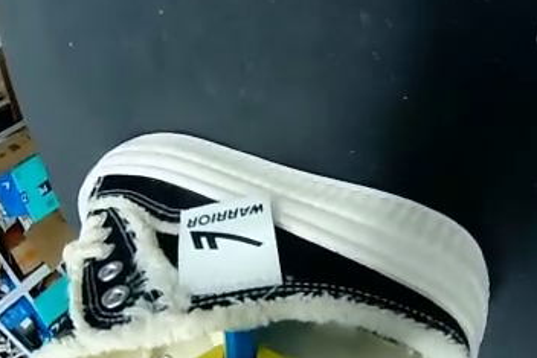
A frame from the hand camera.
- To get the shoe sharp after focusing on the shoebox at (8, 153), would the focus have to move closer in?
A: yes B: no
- A
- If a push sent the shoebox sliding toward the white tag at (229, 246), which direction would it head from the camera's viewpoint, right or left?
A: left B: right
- B
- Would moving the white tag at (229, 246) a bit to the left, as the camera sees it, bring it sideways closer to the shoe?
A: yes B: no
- B
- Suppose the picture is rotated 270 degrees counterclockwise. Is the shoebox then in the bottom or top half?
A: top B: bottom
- A
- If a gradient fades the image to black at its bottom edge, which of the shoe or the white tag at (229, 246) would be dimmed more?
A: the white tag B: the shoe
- B
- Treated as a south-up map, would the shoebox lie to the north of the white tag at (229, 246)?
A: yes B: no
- B
